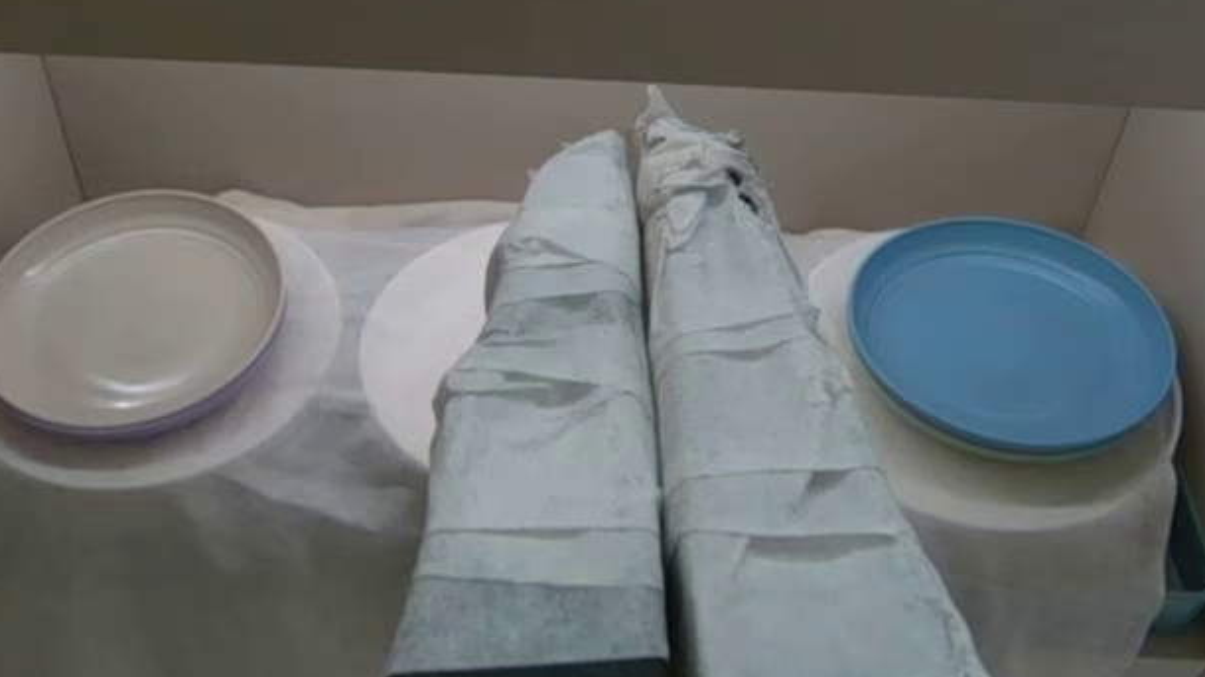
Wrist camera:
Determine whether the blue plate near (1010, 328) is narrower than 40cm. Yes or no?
yes
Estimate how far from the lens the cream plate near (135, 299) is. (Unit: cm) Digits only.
81.9
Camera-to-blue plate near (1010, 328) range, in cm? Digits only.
80.1
